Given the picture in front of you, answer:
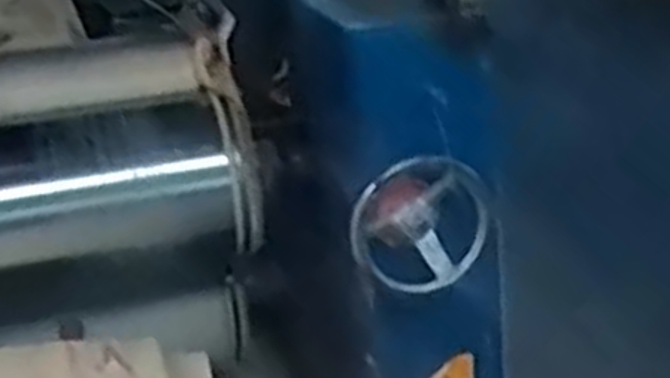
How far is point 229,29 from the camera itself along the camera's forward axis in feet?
4.72

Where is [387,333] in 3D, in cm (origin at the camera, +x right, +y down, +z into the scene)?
(6.0, 16.6, 128.7)

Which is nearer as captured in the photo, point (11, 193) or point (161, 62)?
point (11, 193)

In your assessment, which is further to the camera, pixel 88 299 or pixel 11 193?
pixel 88 299

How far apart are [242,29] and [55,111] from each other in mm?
281

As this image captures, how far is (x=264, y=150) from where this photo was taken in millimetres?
1438

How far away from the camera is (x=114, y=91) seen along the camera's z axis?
4.439 ft

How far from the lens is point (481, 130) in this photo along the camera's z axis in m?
1.35

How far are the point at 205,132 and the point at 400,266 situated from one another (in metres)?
0.34

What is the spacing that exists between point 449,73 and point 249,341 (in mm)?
634

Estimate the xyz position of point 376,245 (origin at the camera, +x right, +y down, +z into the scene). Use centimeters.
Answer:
(4.5, 6.2, 122.2)

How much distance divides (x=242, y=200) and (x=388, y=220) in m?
0.28

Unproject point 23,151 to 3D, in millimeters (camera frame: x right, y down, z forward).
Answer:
(-336, -40, 1246)

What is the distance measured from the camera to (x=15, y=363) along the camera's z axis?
1221 mm

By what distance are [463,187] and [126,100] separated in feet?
1.32

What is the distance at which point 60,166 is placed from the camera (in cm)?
131.1

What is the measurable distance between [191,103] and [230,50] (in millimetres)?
108

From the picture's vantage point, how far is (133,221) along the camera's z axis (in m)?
1.34

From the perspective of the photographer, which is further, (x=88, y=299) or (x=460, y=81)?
(x=88, y=299)

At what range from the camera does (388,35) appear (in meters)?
1.31

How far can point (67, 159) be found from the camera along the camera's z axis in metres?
1.32
